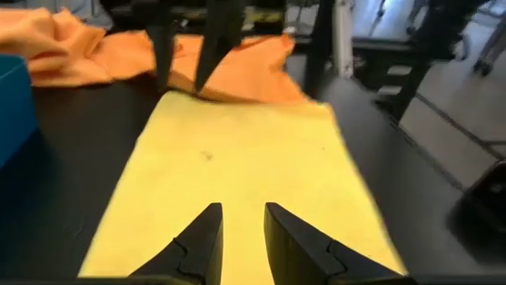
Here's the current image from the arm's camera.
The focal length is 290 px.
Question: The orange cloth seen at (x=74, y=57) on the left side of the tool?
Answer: Yes

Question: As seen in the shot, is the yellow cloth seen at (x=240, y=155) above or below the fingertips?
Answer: Above

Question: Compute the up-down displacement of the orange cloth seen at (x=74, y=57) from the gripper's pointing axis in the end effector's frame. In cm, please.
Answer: up: 6.0

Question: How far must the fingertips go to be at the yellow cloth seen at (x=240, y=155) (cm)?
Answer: 18.4

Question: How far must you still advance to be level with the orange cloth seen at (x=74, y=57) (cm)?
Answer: 34.7

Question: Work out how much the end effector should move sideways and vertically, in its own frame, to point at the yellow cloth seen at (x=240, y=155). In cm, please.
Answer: right: 1.2, then down: 3.3

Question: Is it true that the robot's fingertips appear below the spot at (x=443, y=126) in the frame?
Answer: Yes

